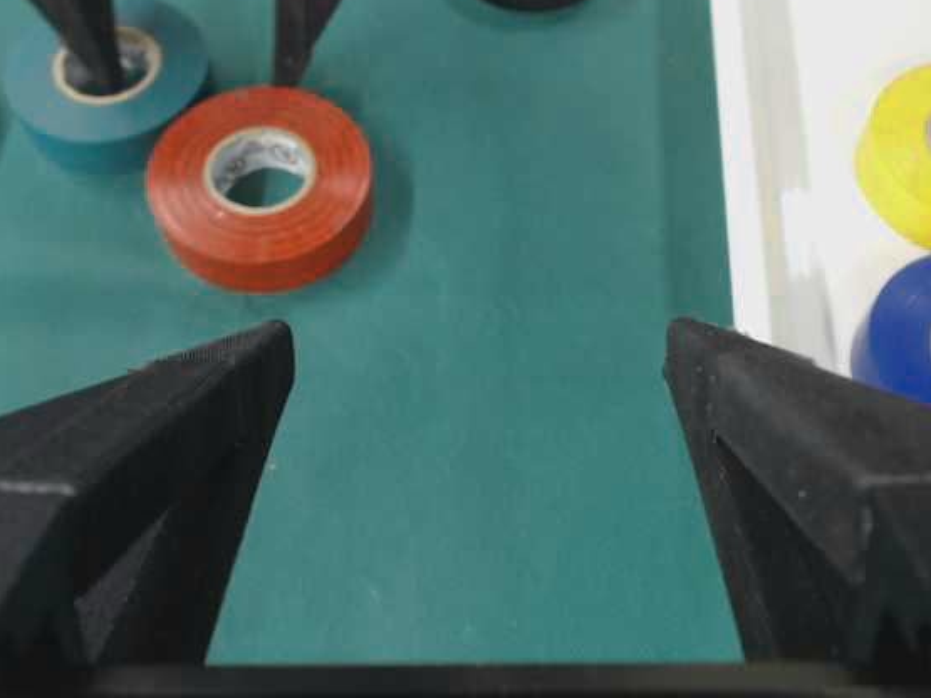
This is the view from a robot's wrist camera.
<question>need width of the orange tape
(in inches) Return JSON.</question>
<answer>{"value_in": 2.8}</answer>
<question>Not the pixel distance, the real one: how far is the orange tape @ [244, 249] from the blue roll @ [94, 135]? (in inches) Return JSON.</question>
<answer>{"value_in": 2.8}</answer>
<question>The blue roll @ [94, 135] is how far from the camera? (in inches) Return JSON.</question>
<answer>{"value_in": 14.3}</answer>
